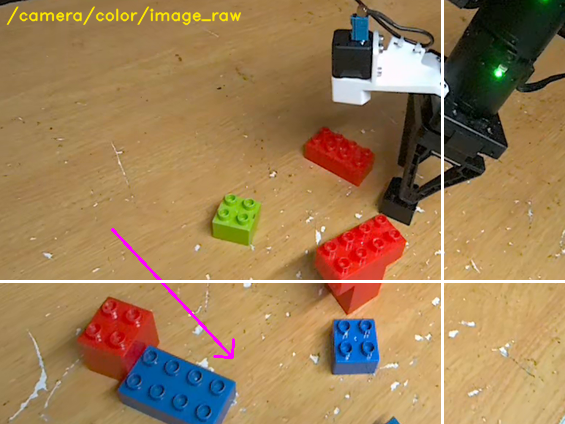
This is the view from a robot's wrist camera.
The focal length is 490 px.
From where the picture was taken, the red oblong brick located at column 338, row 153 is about 0.469 meters away.
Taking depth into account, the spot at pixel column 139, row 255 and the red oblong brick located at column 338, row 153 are 0.193 meters apart.
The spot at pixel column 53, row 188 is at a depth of 0.447 meters.
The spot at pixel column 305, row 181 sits 0.472 meters from the camera.
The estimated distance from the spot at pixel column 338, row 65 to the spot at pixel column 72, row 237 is 0.243 meters.
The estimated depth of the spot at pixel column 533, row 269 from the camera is 0.423 meters.
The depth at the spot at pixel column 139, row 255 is 0.411 meters.
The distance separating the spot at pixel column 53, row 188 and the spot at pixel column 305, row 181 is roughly 0.212 meters.
